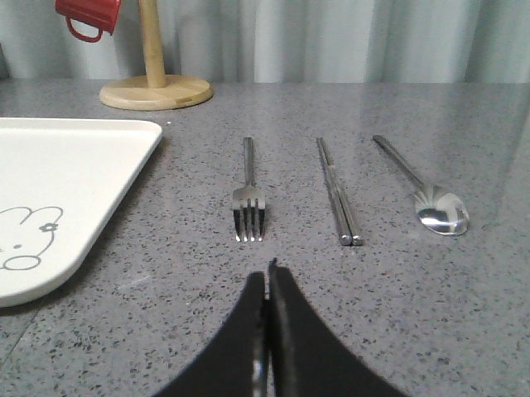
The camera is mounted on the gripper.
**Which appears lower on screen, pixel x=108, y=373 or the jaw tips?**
pixel x=108, y=373

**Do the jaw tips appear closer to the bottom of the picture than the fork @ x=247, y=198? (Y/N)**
Y

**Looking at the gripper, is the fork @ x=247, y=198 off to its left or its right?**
left

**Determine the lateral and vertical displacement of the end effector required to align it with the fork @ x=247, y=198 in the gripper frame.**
0.02 meters to the left and 0.04 meters down

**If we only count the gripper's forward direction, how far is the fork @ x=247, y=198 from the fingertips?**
0.17 meters

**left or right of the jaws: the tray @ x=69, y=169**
left

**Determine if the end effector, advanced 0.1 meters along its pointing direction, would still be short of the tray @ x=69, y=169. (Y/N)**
Y

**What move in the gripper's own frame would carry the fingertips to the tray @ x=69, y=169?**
0.17 meters to the left, 0.04 meters down and 0.24 meters forward

